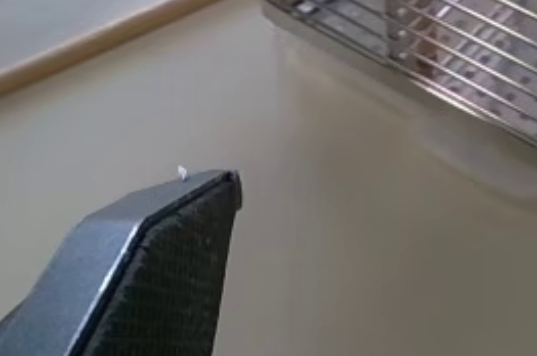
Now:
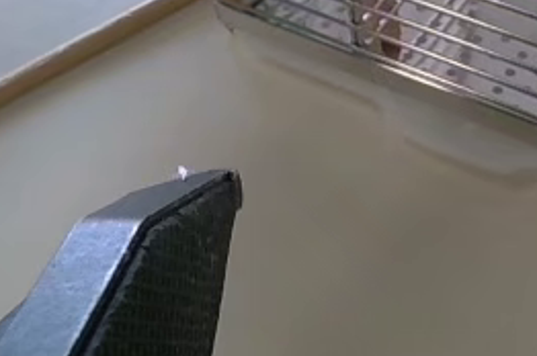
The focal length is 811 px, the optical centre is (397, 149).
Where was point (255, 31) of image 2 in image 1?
[296, 31]
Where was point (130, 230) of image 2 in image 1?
on the gripper
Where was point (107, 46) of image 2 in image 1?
[155, 27]
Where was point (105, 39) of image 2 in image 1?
[153, 21]
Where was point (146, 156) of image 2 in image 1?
[179, 142]
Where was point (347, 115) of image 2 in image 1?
[376, 123]
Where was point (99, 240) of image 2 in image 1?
on the gripper
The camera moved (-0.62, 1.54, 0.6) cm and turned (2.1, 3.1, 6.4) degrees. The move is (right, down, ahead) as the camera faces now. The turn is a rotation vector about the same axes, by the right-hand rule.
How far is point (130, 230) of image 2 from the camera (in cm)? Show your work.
In image 1: it moves with the camera, so can't triangulate
Estimated depth ≈ 7.7 cm
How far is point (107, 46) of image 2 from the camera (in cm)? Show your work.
In image 1: (155, 27)
Lens distortion: small
Without the rotation = (155, 27) rotated by (-2.1, -3.1, -6.4) degrees = (97, 86)
Shift in y = 86 - 46 = 40 px
Pixels from centre = 86 - 149 = -63 px
Depth = (focal length · move down - pixels from centre · move ahead) / shift = (811 · 1.54 - (-63) · 0.6) / 40 = (1248.94 - (-37.8)) / 40 = 1286.74 / 40 = 32.2 cm
